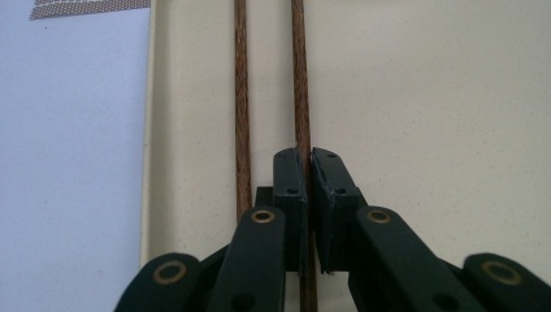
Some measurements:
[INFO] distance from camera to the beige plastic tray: 5 inches
